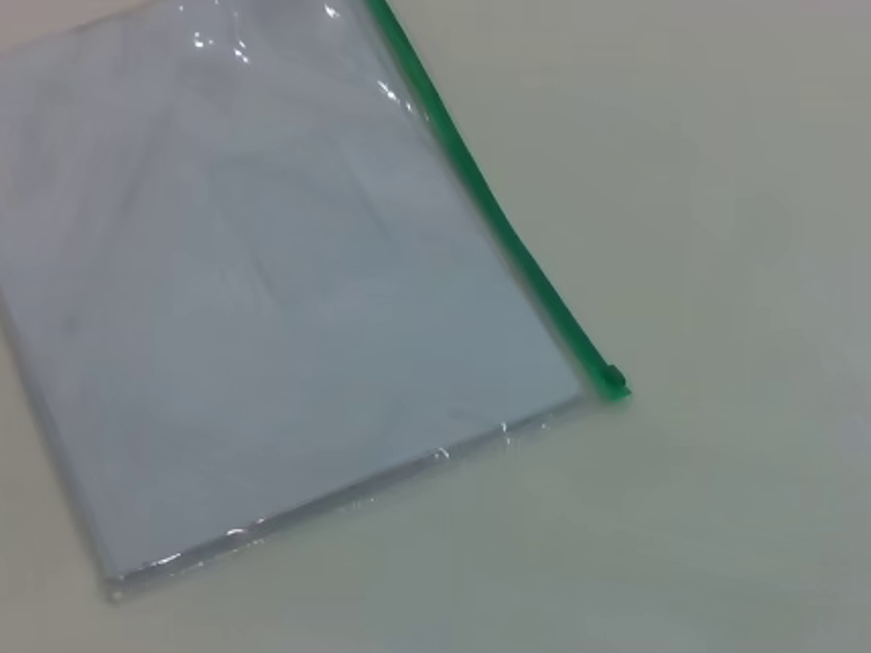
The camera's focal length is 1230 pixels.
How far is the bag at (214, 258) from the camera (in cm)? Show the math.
Real size ≈ 23.4 cm
Opposite edges: (9, 339), (472, 158)
Apparent size = sqrt((472 - 9)^2 + (339 - 158)^2) = 497 px
Distance = focal length * real size / apparent size = 1230 * 23.4 / 497 = 57.9 cm
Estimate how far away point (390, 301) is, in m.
0.573
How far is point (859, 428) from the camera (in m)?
0.559
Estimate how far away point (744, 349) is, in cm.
57.5
